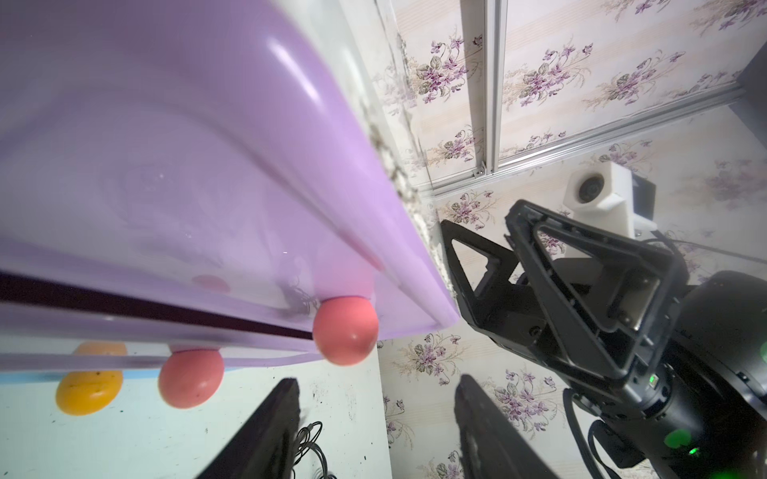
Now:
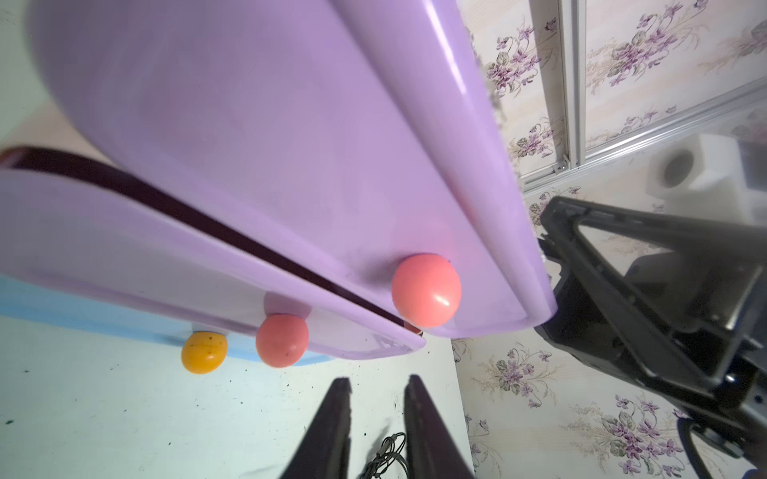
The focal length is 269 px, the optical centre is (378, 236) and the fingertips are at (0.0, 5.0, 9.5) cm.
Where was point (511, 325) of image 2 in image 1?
[424, 329]
